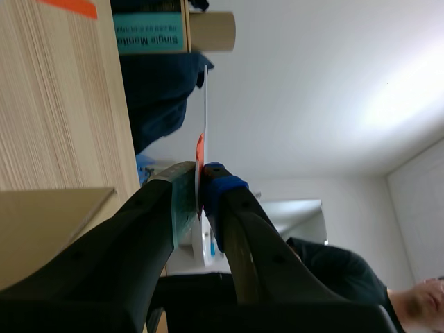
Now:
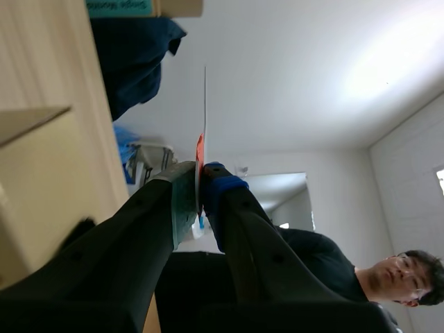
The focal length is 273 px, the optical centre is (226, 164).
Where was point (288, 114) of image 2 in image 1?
[305, 141]
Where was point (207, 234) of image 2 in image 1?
[219, 260]
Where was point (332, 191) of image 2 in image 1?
[348, 219]
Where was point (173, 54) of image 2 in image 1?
[199, 88]
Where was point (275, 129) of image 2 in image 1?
[290, 155]
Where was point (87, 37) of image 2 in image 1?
[117, 75]
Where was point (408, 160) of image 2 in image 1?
[430, 190]
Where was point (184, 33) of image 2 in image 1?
[212, 65]
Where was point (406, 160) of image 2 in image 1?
[427, 190]
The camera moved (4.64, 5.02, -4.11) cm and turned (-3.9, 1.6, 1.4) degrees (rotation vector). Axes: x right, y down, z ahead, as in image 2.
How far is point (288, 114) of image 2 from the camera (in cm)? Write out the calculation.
In image 1: (305, 141)
Lens distortion: small
Corrected for the turn = (305, 141) rotated by (3.9, -1.6, -1.4) degrees = (297, 121)
Shift in x = 297 - 288 = 9 px, too small to triangulate
Depth by eye: about 191.5 cm
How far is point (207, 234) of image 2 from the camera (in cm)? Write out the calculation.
In image 1: (219, 260)
Lens distortion: small
Corrected for the turn = (219, 260) rotated by (3.9, -1.6, -1.4) degrees = (214, 240)
Shift in x = 214 - 207 = 7 px, too small to triangulate
Depth by eye: about 247.5 cm
